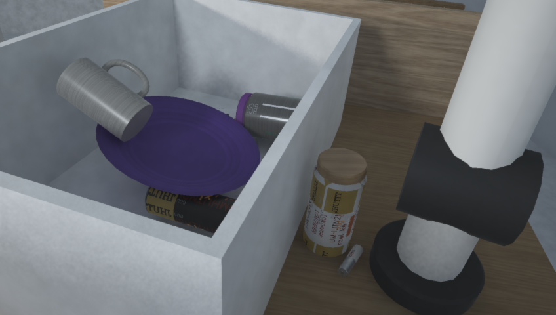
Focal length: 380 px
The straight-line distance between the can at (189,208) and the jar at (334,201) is 19 cm.
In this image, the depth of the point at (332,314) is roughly 45 cm.
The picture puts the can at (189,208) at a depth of 51 cm.
